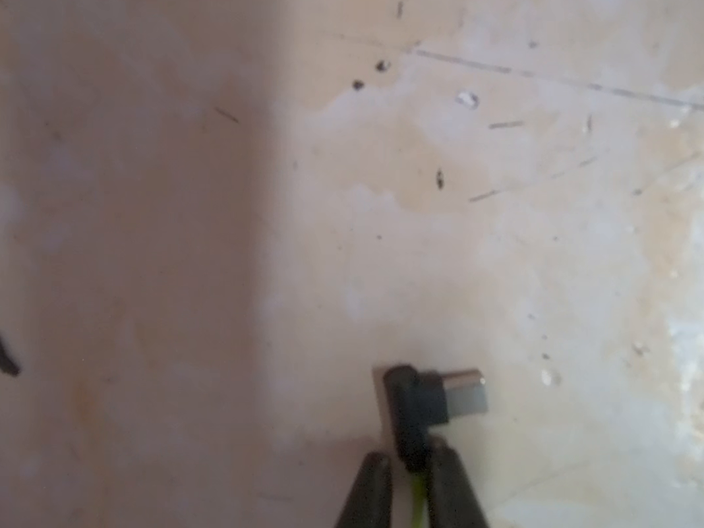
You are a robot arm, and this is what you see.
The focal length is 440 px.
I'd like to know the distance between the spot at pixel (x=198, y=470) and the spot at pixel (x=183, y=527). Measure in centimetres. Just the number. 1.6
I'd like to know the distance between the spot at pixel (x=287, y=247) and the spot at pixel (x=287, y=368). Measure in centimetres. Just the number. 2.5
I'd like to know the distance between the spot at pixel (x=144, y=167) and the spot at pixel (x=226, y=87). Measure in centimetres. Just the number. 2.4
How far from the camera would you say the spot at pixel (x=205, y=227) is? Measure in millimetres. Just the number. 95
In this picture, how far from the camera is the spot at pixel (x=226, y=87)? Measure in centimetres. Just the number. 8.6
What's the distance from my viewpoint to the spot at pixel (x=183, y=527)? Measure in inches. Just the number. 4.7
